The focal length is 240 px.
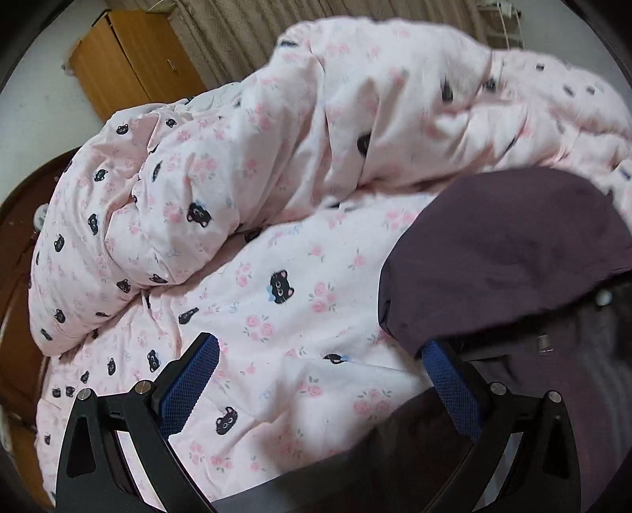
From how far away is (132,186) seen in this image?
0.312m

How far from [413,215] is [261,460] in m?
0.250

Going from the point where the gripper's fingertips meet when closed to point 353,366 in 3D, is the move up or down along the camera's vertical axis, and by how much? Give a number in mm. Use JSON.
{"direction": "down", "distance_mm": 42}

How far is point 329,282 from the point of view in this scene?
0.225 m

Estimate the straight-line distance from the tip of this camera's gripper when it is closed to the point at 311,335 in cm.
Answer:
7.9

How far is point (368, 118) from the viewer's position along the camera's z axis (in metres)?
0.205

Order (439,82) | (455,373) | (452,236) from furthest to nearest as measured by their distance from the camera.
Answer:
(439,82), (452,236), (455,373)

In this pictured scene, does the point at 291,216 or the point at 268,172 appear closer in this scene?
the point at 268,172

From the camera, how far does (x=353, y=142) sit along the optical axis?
0.232 m

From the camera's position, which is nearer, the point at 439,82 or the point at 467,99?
the point at 439,82

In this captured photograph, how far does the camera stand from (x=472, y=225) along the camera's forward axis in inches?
5.19

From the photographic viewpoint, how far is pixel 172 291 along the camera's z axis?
1.048 ft

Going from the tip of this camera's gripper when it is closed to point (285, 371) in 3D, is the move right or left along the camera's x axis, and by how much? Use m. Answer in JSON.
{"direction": "left", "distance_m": 0.026}

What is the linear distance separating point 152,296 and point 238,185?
0.242 metres

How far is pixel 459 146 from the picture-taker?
0.634 ft

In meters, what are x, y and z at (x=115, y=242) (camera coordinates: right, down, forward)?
(-0.286, -0.035, 0.256)

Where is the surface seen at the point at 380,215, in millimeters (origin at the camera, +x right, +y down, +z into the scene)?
(60, -49, 220)

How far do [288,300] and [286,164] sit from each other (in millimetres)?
154

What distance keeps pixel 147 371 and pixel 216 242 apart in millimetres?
208

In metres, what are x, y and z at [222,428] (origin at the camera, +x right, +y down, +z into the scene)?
(-0.088, 0.151, 0.177)

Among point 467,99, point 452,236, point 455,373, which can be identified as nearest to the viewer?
point 455,373

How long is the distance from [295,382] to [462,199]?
0.619 ft

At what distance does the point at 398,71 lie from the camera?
16.1 cm

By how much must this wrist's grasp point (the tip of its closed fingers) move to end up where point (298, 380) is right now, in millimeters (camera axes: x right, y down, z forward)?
(-15, 58, 51)

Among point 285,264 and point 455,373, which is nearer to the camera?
point 455,373

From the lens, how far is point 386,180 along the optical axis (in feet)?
0.864

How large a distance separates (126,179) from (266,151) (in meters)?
0.328
